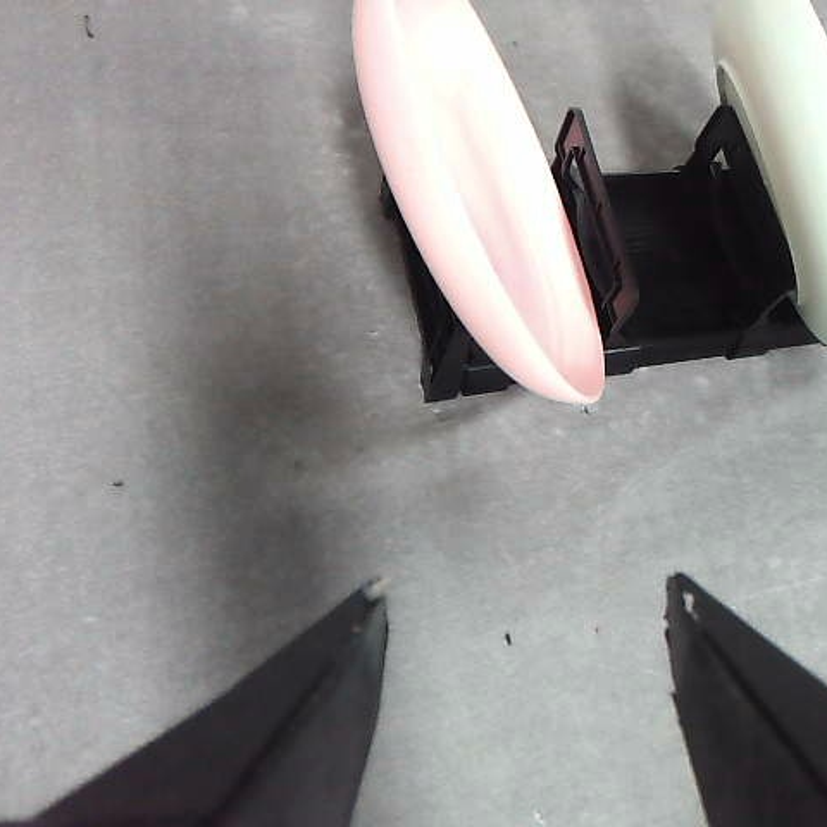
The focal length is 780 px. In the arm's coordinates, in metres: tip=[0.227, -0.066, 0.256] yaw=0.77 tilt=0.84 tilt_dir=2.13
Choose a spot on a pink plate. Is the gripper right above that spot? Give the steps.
Pink plate: pixel (481, 190)
Going straight down, the gripper lands at: (401, 730)
Offset right in the picture ≈ 0.011 m
Offset up in the picture ≈ 0.204 m
Picture right, in the arm's axes = (cos(yaw), sin(yaw)) = (cos(0.77), sin(0.77)) = (0.718, 0.696)
Picture up, in the arm's axes = (-sin(yaw), cos(yaw)) = (-0.696, 0.718)
Move = offset right * picture right + offset up * picture up = 0.011 * (0.718, 0.696) + 0.204 * (-0.696, 0.718) = (-0.134, 0.154) m
New position = tip + move = (0.227, -0.066) + (-0.134, 0.154) = (0.093, 0.088) m
Length of the move = sqrt((-0.134)^2 + 0.154^2) = 0.204 m
Lined up (within 0.02 m)? 0.204 >= 0.02, so no
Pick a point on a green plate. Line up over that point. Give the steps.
Green plate: pixel (815, 171)
Going straight down, the gripper lands at: (401, 730)
Offset right in the picture ≈ 0.130 m
Offset up in the picture ≈ 0.187 m
Picture right, in the arm's axes = (cos(yaw), sin(yaw)) = (cos(0.77), sin(0.77)) = (0.718, 0.696)
Picture up, in the arm's axes = (-sin(yaw), cos(yaw)) = (-0.696, 0.718)
Move = offset right * picture right + offset up * picture up = 0.130 * (0.718, 0.696) + 0.187 * (-0.696, 0.718) = (-0.037, 0.225) m
New position = tip + move = (0.227, -0.066) + (-0.037, 0.225) = (0.190, 0.159) m
Length of the move = sqrt((-0.037)^2 + 0.225^2) = 0.228 m
Lined up before moving (within 0.02 m)? 0.228 >= 0.02, so no
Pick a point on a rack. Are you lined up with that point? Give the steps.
Rack: pixel (688, 242)
Going straight down, the gripper lands at: (401, 730)
Offset right in the picture ≈ 0.142 m
Offset up in the picture ≈ 0.258 m
Picture right, in the arm's axes = (cos(yaw), sin(yaw)) = (cos(0.77), sin(0.77)) = (0.718, 0.696)
Picture up, in the arm's axes = (-sin(yaw), cos(yaw)) = (-0.696, 0.718)
Move = offset right * picture right + offset up * picture up = 0.142 * (0.718, 0.696) + 0.258 * (-0.696, 0.718) = (-0.078, 0.284) m
New position = tip + move = (0.227, -0.066) + (-0.078, 0.284) = (0.149, 0.218) m
Length of the move = sqrt((-0.078)^2 + 0.284^2) = 0.295 m
Lined up (within 0.02 m)? 0.295 >= 0.02, so no
